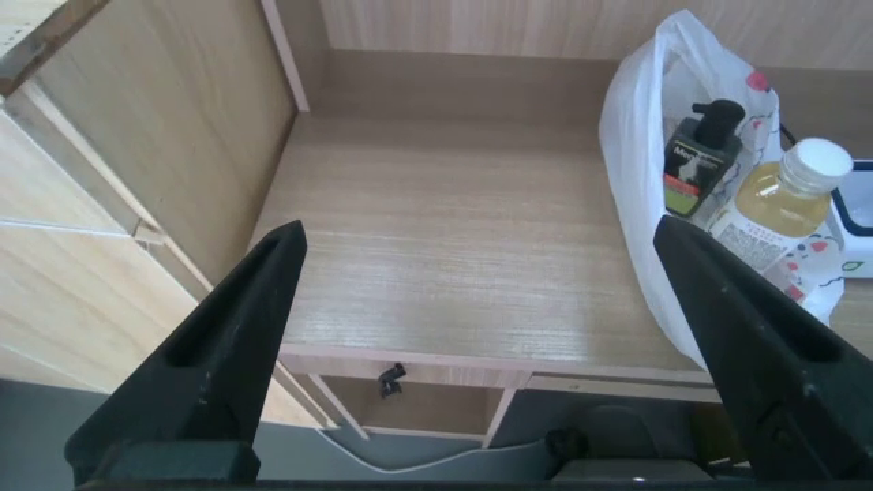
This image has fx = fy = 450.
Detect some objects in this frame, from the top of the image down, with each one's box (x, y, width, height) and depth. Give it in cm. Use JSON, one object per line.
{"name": "white plastic bag", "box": [599, 10, 183, 358], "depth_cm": 49.5}
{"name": "clear bottle with white cap", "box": [707, 138, 147, 135], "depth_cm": 34.6}
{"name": "small black object", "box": [655, 217, 218, 264], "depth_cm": 7.7}
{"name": "small black object", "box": [378, 363, 28, 35], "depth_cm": 48.8}
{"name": "small black object", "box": [544, 427, 45, 39], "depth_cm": 104.4}

